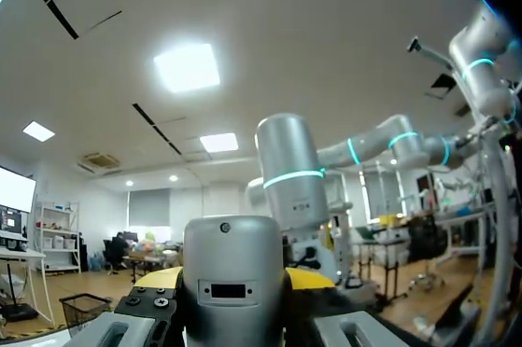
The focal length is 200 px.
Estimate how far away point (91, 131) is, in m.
2.557
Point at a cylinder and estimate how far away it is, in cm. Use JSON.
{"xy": [292, 173], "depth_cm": 27.7}
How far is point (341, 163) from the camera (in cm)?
68.5
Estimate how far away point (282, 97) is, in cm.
240.6
